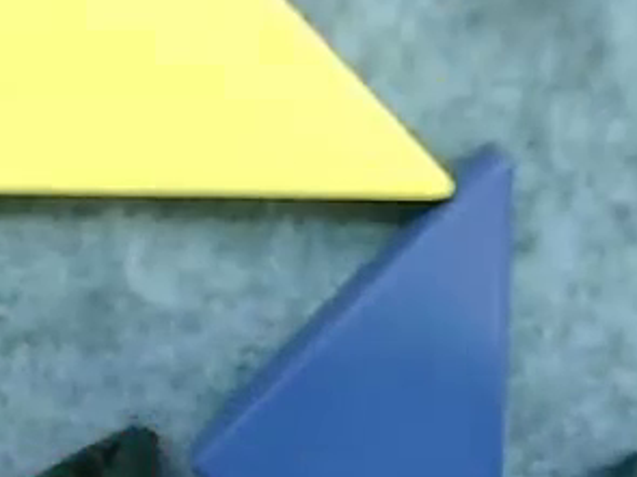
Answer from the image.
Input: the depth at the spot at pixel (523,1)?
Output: 10.6 cm
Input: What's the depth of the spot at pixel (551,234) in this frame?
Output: 11.3 cm
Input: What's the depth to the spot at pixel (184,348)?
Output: 11.3 cm
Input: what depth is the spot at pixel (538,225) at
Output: 11.3 cm
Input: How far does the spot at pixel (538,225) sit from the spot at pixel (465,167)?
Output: 1.2 cm
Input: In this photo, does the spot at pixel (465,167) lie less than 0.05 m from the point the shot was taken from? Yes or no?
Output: no
